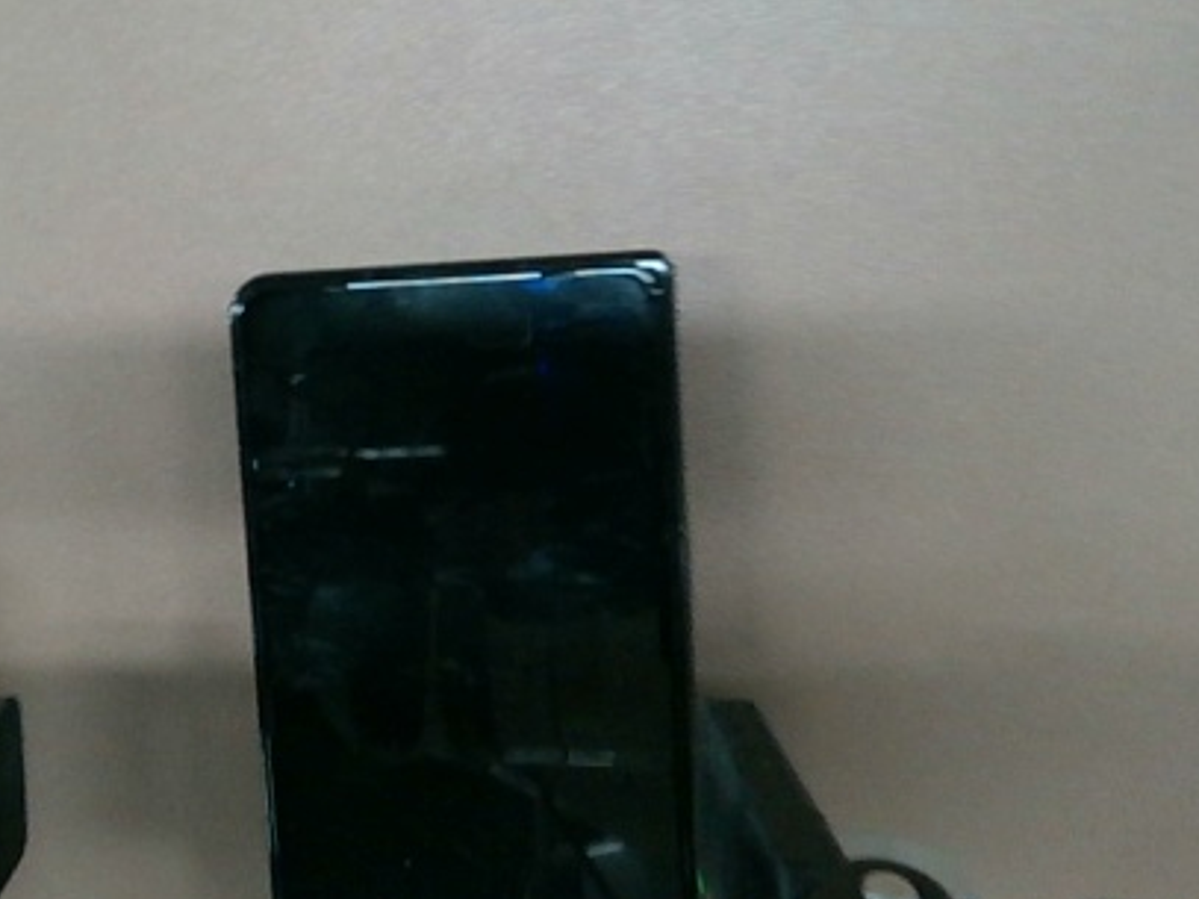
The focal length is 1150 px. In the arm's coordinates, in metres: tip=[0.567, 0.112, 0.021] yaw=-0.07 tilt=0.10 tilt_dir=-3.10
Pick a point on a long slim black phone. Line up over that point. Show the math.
Long slim black phone: at (463, 605)
Spot straight below the gripper: (376, 681)
Gap right in the image: about 0.014 m
Gap up in the image: about 0.012 m
Image right, in the arm's axes = (cos(yaw), sin(yaw)) = (cos(-0.07), sin(-0.07)) = (0.998, -0.070)
Image up, in the arm's axes = (-sin(yaw), cos(yaw)) = (0.070, 0.998)
Move = gap right * image right + gap up * image up = 0.014 * (0.998, -0.070) + 0.012 * (0.070, 0.998) = (0.015, 0.011) m
New position = tip + move = (0.567, 0.112) + (0.015, 0.011) = (0.582, 0.123) m
Distance to move = sqrt(0.015^2 + 0.011^2) = 0.019 m
Lined up already (within 0.02 m)? 0.019 < 0.02, so yes
